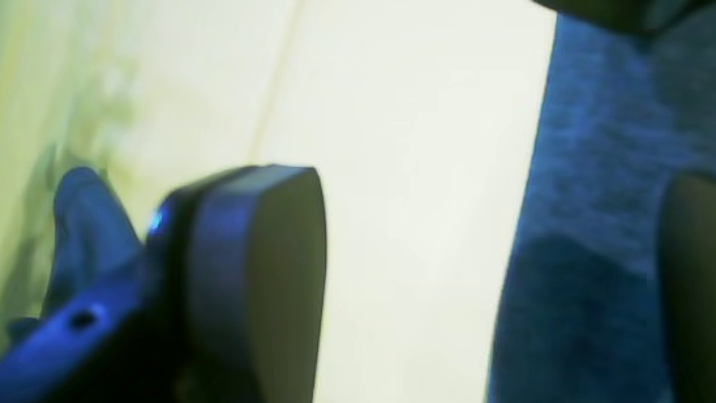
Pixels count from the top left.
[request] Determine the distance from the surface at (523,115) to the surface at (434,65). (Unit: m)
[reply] 0.039
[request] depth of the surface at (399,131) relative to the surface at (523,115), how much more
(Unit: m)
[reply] 0.035
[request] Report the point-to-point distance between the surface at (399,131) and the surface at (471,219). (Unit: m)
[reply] 0.041
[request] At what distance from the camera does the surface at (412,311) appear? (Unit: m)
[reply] 0.187
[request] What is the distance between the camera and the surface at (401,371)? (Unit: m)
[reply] 0.185
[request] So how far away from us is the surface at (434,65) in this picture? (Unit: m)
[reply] 0.201
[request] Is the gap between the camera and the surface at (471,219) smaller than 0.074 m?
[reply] No.
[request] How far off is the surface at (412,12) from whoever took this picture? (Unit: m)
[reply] 0.213
